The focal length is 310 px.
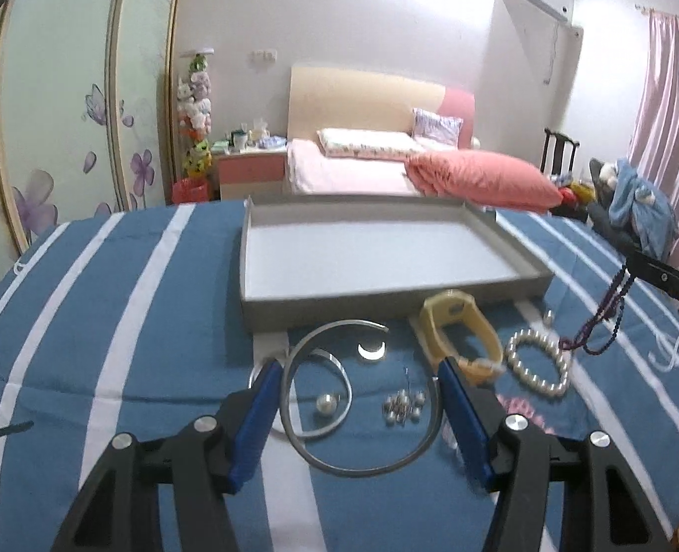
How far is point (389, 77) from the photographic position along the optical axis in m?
1.902

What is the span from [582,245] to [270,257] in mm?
582

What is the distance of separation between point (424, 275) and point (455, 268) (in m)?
0.047

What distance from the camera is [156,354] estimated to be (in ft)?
0.672

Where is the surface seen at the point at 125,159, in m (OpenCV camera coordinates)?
(-1.114, -0.607, 1.203)

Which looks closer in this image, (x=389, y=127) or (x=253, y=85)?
(x=253, y=85)

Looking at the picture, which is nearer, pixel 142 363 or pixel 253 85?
pixel 142 363

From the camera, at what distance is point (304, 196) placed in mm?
392

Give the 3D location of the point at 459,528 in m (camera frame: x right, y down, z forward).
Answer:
(0.066, 0.144, 0.119)

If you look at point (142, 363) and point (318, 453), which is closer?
point (318, 453)

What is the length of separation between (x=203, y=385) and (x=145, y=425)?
0.174 feet

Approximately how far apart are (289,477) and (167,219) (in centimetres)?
38.2

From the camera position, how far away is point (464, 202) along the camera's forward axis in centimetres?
44.9

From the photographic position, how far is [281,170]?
1896mm

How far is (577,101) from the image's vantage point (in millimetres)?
1936

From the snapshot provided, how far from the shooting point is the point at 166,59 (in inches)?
57.06

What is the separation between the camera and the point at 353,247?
353mm

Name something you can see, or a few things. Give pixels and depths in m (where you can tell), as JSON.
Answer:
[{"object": "strand", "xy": [606, 312]}, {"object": "smaller silver bangle", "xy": [335, 382]}, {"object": "blue-and-white striped cloth", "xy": [114, 312], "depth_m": 0.233}]
